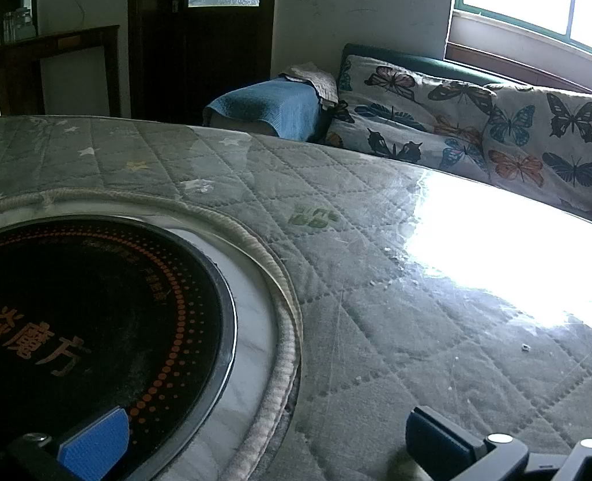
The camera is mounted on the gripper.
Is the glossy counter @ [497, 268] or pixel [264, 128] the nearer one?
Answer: the glossy counter @ [497, 268]
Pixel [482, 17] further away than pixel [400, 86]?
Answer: yes
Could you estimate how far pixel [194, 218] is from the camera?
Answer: ~29.1cm
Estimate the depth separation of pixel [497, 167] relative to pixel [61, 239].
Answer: ~118.9cm
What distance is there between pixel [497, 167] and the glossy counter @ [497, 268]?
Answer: ~135.3cm
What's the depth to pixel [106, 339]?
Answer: ~18.5cm
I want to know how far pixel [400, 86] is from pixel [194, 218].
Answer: ~149.2cm
